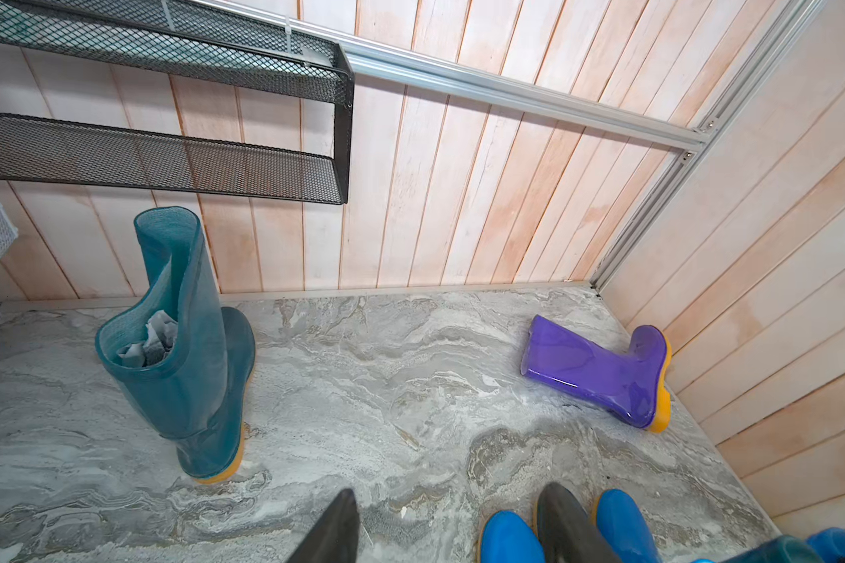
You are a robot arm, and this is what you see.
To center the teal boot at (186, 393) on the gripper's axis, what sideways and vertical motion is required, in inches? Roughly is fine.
8 inches left, 3 inches down
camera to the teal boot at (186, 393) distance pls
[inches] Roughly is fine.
Approx. 10 inches
